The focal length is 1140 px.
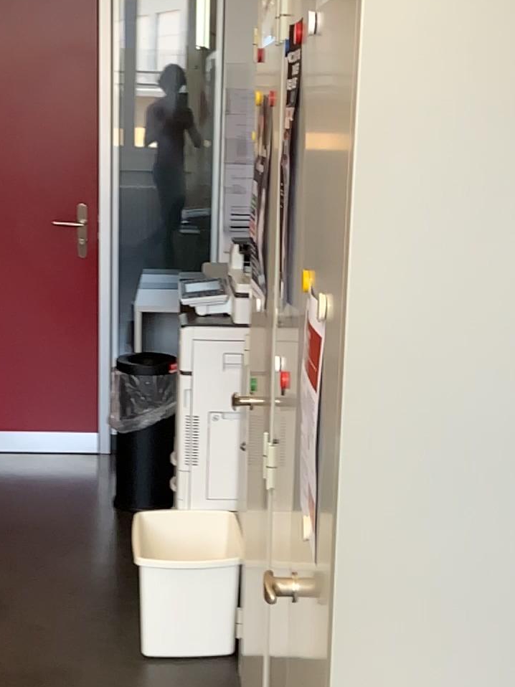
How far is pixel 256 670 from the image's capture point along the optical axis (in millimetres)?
2313

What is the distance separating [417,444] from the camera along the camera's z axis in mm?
1080

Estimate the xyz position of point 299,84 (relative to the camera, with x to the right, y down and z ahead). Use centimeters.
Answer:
(6, -38, 168)

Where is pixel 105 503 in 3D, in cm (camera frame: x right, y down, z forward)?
(-60, 63, 450)

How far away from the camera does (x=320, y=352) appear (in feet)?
4.10

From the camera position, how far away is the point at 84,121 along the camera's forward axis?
16.1ft

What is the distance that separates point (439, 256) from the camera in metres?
1.04

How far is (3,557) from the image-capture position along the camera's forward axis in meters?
4.02

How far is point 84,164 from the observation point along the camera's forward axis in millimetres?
4923

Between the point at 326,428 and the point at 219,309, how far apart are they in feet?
6.74

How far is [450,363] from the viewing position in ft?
3.49

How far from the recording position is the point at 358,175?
1026 millimetres

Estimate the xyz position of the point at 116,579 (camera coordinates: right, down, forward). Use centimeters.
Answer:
(-48, 80, 388)
